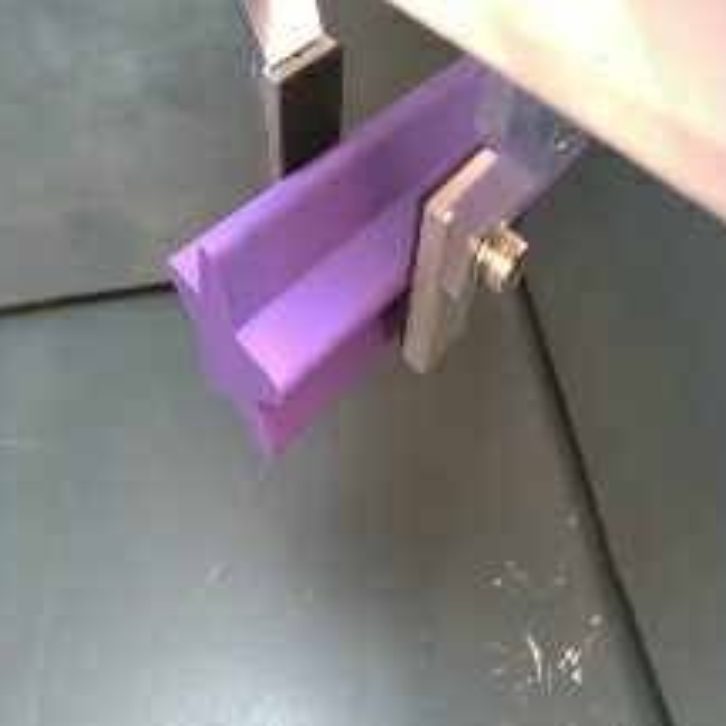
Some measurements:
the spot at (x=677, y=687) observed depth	199 mm.
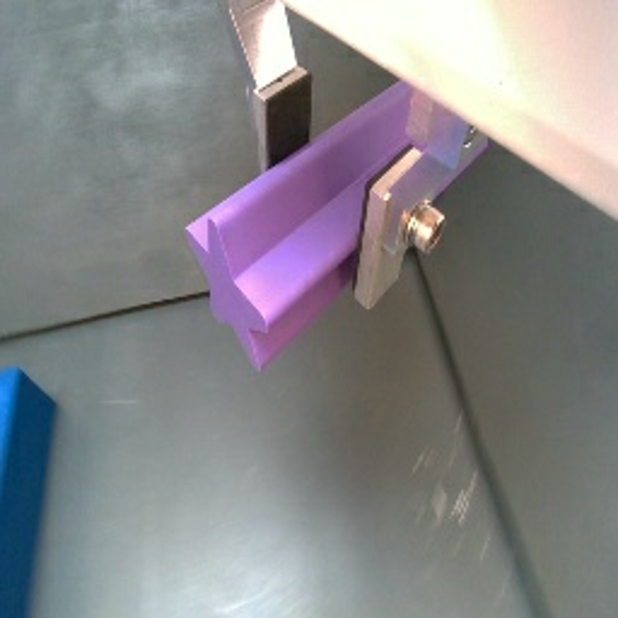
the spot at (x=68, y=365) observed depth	335 mm.
